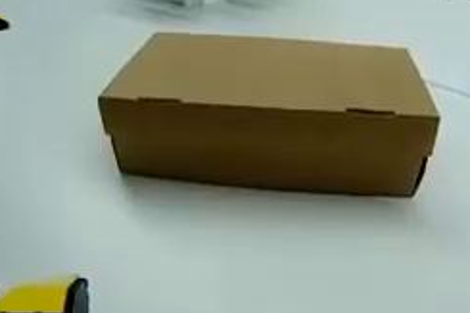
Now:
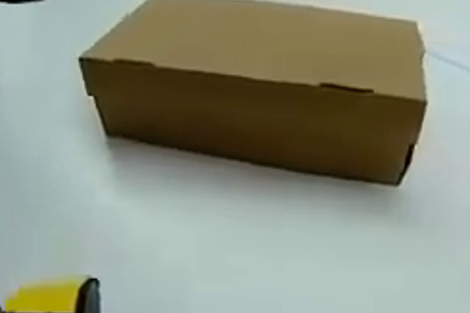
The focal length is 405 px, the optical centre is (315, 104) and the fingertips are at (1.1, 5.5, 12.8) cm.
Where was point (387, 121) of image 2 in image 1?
[402, 138]
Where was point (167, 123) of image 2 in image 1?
[188, 157]
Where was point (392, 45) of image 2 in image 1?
[396, 71]
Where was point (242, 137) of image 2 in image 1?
[264, 165]
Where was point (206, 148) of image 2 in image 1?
[222, 178]
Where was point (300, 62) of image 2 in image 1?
[319, 91]
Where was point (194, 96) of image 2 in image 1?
[219, 130]
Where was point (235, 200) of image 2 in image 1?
[262, 225]
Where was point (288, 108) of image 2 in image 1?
[307, 134]
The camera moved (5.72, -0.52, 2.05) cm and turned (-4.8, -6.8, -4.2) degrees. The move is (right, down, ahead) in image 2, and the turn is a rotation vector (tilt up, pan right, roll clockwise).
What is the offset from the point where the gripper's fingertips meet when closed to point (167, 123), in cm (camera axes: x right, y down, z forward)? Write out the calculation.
Same point in image 1: (188, 157)
Lens distortion: small
Without the rotation = (188, 157) rotated by (4.8, 6.8, 4.2) degrees = (238, 114)
Parallax in x = 238 − 167 = 71 px
Pixels from centre = 238 − 315 = -77 px
Depth = (focal length × move right − pixels from centre × move ahead) / parallax = (405 × 5.72 − (-77) × 2.05) / 71 = (2316.6 − (-157.85)) / 71 = 2474.45 / 71 = 34.9 cm
Right of the camera ≈ -13.3 cm
Down from the camera ≈ 1.7 cm
From the fingertips = (right, down, depth) − fingertips = (-13.3, 1.7, 34.9) − (1.1, 5.5, 12.8) = (-14.4, -3.8, 22.1) cm
Would closing now pinch that exact spot? no
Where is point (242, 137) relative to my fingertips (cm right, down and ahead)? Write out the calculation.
Same point in image 1: (264, 165)
Lens distortion: small
Without the rotation = (264, 165) rotated by (4.8, 6.8, 4.2) degrees = (310, 128)
Parallax in x = 310 − 242 = 68 px
Pixels from centre = 310 − 315 = -5 px
Depth = (focal length × move right − pixels from centre × move ahead) / parallax = (405 × 5.72 − (-5) × 2.05) / 68 = (2316.6 − (-10.25)) / 68 = 2326.85 / 68 = 34.2 cm
Right of the camera = (x − centre x) × depth / focal length = (242 − 315) × 34.2 / 405 = -6.2 cm
Down from the camera = (y − centre y) × depth / focal length = (137 − 104) × 34.2 / 405 = 2.8 cm
From the fingertips = (right, down, depth) − fingertips = (-6.2, 2.8, 34.2) − (1.1, 5.5, 12.8) = (-7.3, -2.7, 21.4) cm
Would closing now pinch that exact spot? no
